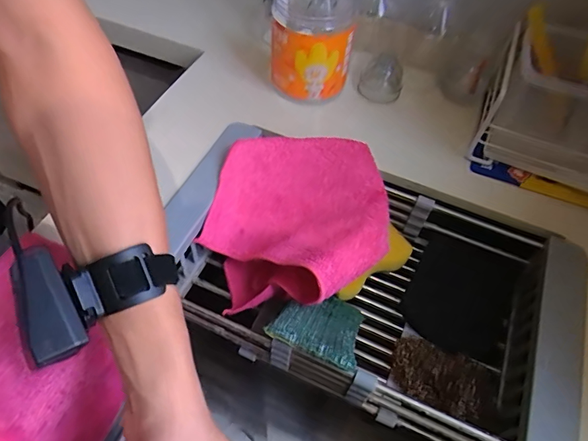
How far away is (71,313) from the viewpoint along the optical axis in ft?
0.87

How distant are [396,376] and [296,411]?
0.23m

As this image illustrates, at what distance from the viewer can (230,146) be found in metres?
0.48

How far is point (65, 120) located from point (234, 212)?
228 millimetres

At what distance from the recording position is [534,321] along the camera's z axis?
1.448 ft

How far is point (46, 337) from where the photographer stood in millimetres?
254

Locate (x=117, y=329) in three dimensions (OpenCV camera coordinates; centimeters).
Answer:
(-11.4, 7.1, 28.3)

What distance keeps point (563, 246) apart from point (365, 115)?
0.894 ft

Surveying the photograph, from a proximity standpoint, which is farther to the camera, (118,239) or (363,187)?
(363,187)

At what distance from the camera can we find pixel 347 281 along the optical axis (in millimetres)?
395

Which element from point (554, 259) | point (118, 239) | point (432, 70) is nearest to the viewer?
point (118, 239)

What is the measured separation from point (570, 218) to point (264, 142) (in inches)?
13.73

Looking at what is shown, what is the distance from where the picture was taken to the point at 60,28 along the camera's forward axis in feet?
0.84

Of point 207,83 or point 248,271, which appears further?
point 207,83

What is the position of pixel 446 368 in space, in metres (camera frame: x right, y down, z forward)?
(0.147, 0.142, 0.419)

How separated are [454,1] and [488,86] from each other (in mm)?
115

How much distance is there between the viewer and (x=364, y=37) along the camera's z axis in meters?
0.64

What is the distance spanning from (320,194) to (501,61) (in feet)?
0.94

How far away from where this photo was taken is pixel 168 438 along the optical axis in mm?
265

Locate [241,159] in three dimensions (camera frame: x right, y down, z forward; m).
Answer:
(-0.057, -0.067, 0.475)

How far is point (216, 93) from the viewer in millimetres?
608

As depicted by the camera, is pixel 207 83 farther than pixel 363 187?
Yes

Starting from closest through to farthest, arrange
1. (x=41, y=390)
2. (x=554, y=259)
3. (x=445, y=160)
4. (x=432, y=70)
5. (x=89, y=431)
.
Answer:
1. (x=41, y=390)
2. (x=89, y=431)
3. (x=554, y=259)
4. (x=445, y=160)
5. (x=432, y=70)
